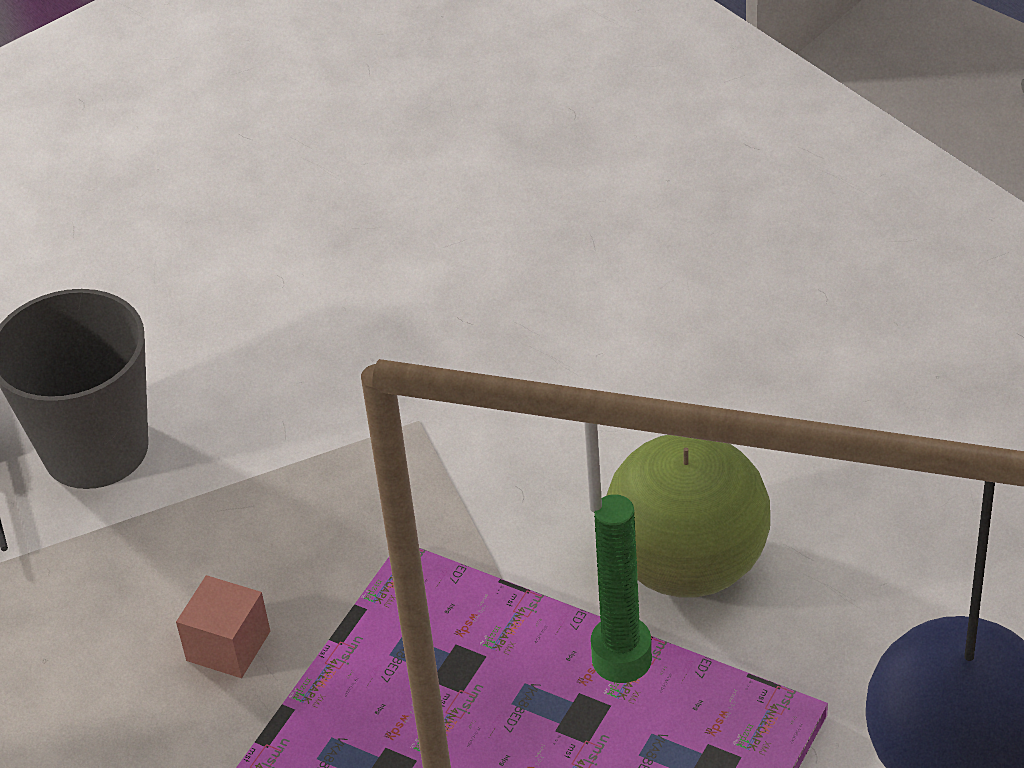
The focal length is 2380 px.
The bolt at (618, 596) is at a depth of 707 mm.
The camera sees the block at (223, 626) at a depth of 1179 mm.
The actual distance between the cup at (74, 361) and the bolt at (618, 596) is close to 663 mm.
